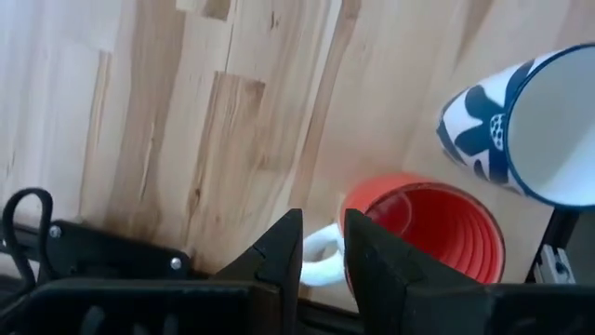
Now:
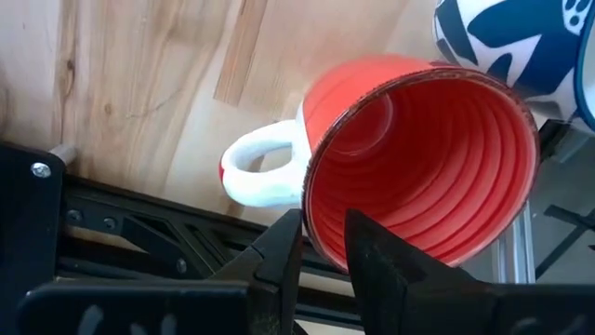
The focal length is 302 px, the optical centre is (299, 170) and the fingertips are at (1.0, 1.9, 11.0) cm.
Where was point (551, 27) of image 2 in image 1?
[490, 146]
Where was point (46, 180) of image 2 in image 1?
[177, 271]
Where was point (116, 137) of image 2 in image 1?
[221, 238]
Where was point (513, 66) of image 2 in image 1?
[483, 167]
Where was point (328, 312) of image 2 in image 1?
out of view
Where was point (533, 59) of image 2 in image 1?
[490, 163]
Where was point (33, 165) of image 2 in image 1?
[172, 260]
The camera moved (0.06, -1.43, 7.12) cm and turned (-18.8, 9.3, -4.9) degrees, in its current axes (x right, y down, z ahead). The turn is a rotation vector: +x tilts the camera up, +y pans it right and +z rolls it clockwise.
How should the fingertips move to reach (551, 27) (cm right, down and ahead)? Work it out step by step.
In image 1: (490, 146)
Lens distortion: small
Corrected for the turn = (490, 146) rotated by (18.8, -9.3, 4.9) degrees = (443, 61)
Shift in x = 443 - 551 = -108 px
Pixels from centre = 443 - 299 = 144 px
Depth = (focal length × move right - pixels from centre × move ahead) / shift = (302 × 0.06 - 144 × 7.12) / (-108) = (18.12 - 1025.28) / (-108) = -1007.16 / (-108) = 9.3 cm
Right of the camera = (x - centre x) × depth / focal length = (551 - 299) × 9.3 / 302 = 7.8 cm
Down from the camera = (y - centre y) × depth / focal length = (27 - 170) × 9.3 / 302 = -4.4 cm
From the fingertips = (right, down, depth) - fingertips = (7.8, -4.4, 9.3) - (1.0, 1.9, 11.0) = (6.8, -6.3, -1.7) cm
Between the fingers? no
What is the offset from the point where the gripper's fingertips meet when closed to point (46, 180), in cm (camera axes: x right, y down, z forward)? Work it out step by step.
In image 1: (177, 271)
Lens distortion: small
Corrected for the turn = (177, 271) rotated by (18.8, -9.3, 4.9) degrees = (119, 159)
Shift in x = 119 - 46 = 73 px
Pixels from centre = 119 - 299 = -180 px
Depth = (focal length × move right - pixels from centre × move ahead) / shift = (302 × 0.06 - (-180) × 7.12) / 73 = (18.12 - (-1281.6)) / 73 = 1299.72 / 73 = 17.8 cm
Right of the camera ≈ -15.1 cm
Down from the camera ≈ 0.6 cm
From the fingertips = (right, down, depth) - fingertips = (-15.1, 0.6, 17.8) - (1.0, 1.9, 11.0) = (-16.1, -1.3, 6.8) cm
Between the fingers? no
